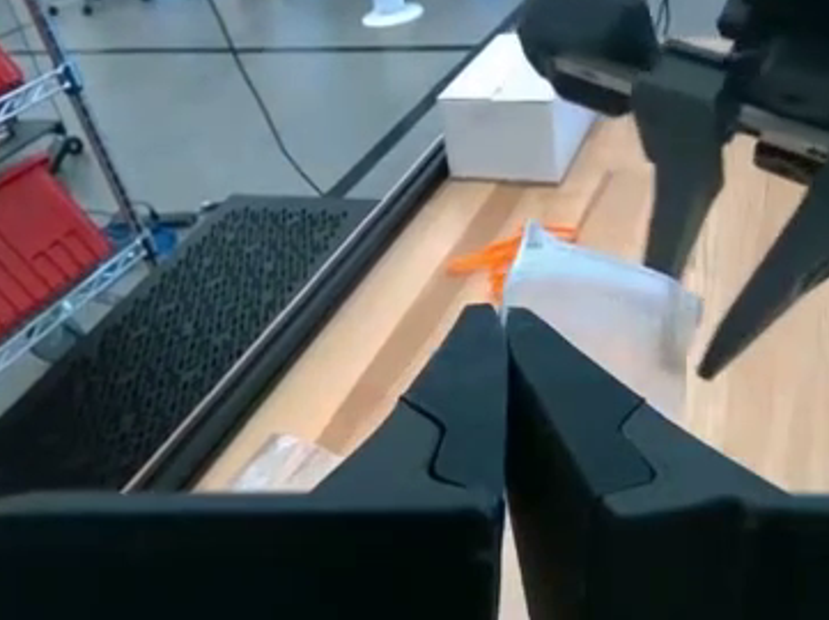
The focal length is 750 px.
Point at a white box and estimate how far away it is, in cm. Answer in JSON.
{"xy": [513, 127], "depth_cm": 61.8}
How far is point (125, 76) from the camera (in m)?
3.509
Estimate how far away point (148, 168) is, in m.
2.584
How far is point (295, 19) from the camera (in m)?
3.747
